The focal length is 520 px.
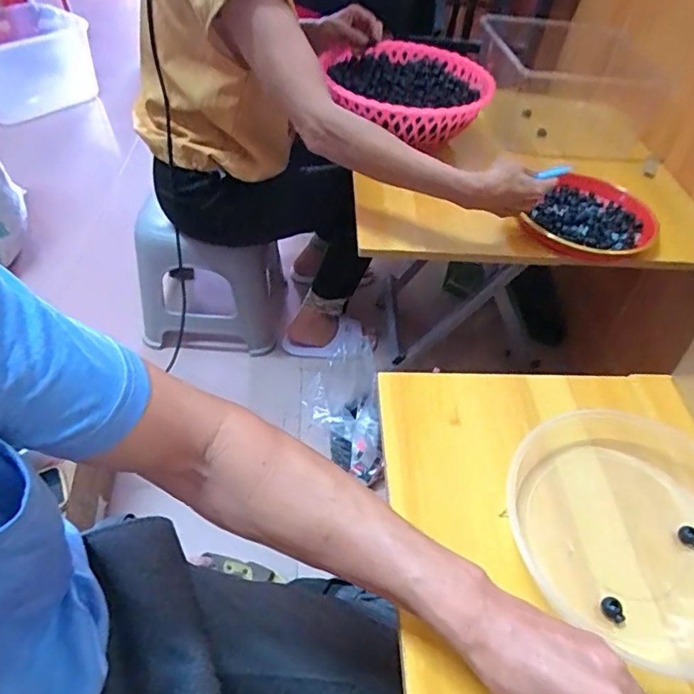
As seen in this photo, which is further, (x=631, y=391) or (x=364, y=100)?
(x=364, y=100)

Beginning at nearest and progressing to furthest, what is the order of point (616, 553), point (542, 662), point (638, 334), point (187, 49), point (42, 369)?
point (42, 369) < point (542, 662) < point (616, 553) < point (187, 49) < point (638, 334)

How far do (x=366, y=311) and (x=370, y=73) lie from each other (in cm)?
57.3

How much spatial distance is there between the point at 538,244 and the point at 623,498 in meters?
0.406

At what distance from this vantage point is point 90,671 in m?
0.372

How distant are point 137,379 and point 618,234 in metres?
0.740

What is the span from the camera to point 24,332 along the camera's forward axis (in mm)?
282

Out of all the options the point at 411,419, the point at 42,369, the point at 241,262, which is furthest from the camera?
the point at 241,262

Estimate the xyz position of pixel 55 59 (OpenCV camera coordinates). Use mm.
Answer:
(-1221, -1205, 2251)

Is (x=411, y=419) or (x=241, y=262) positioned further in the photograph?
(x=241, y=262)

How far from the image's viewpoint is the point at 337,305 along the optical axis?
121.9cm

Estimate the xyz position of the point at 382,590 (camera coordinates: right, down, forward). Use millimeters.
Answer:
(25, 167, 352)

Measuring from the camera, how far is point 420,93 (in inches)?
38.77

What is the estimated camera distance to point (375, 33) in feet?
3.018

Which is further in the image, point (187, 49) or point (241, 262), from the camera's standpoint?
point (241, 262)

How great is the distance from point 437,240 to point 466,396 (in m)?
0.295

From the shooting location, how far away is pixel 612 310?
1087mm

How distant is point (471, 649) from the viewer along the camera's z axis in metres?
0.327

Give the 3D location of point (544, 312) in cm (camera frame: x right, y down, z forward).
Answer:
(45.5, -7.8, 118.2)

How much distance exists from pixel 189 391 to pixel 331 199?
2.568 feet

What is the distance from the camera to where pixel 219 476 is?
0.366 metres

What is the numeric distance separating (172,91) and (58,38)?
6.190 feet

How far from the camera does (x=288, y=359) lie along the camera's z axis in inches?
49.53
